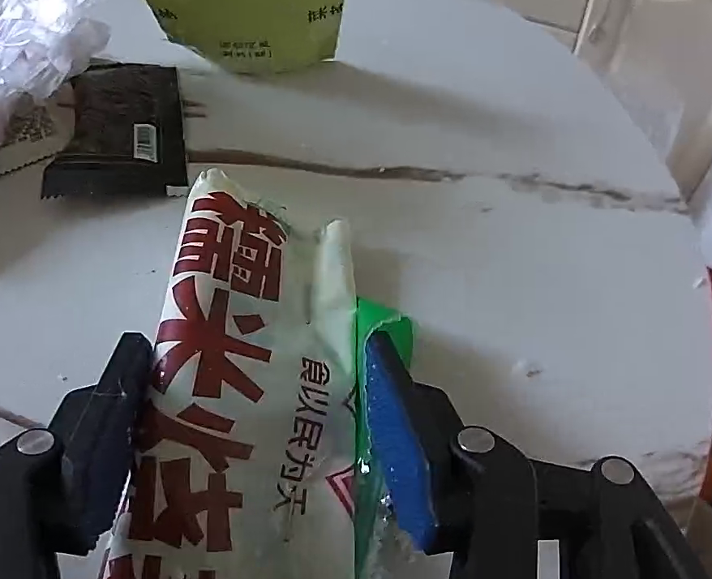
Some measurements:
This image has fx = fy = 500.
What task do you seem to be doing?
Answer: I seem to be picking up or placing a packaged item on a white surface.
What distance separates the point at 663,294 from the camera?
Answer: about 16.2 centimetres
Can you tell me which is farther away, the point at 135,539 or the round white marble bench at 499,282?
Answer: the round white marble bench at 499,282
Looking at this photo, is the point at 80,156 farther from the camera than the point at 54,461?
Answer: yes
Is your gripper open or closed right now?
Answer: Partly open, around a package
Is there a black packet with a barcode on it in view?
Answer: Yes, there is a black packet with a barcode at the upper left.
